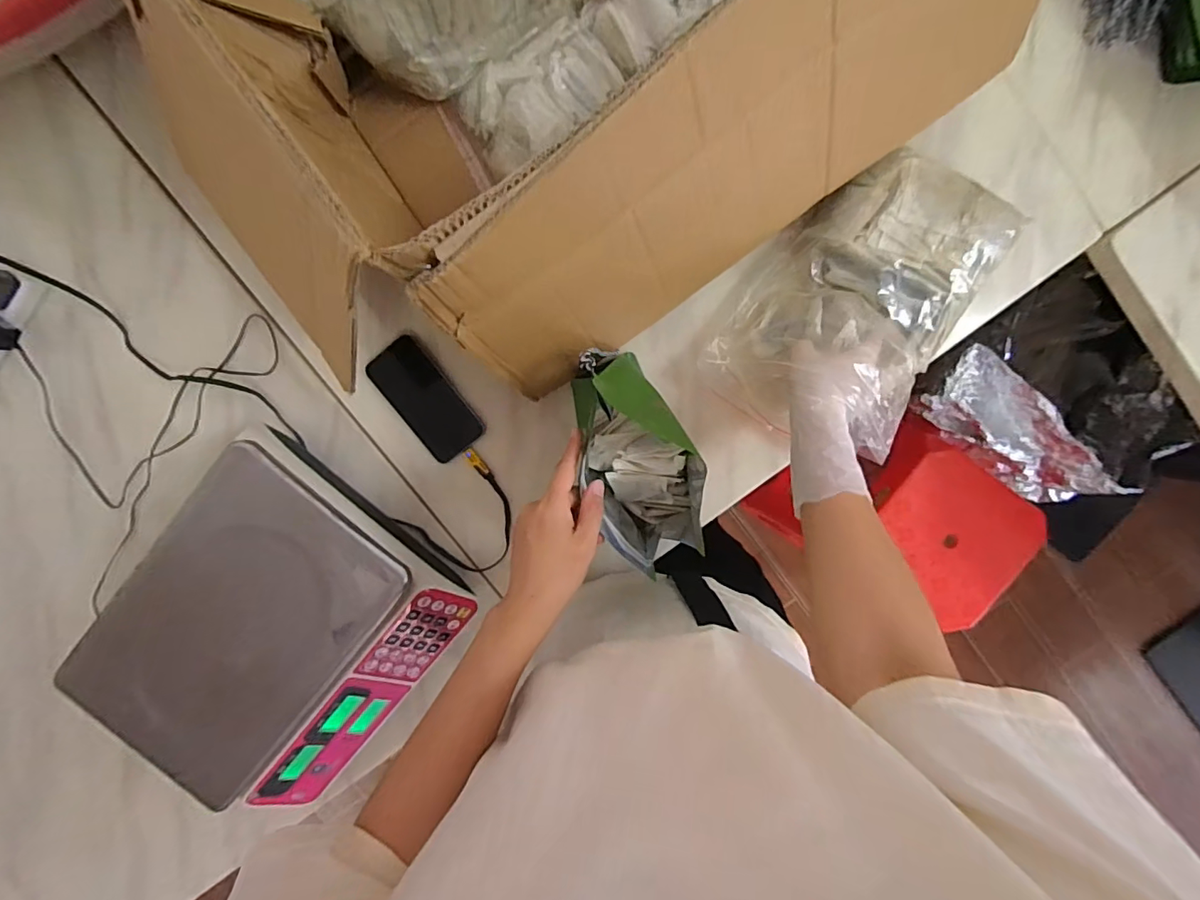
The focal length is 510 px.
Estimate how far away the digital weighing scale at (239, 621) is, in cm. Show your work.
Opposite edges: (373, 505), (160, 772)
True size ≈ 38.7 cm
Size in pixels = √((373 − 160)² + (772 − 505)²) = 342 px
Distance from the camera = focal length × true size / size in pixels = 510 × 38.7 / 342 = 57.7 cm
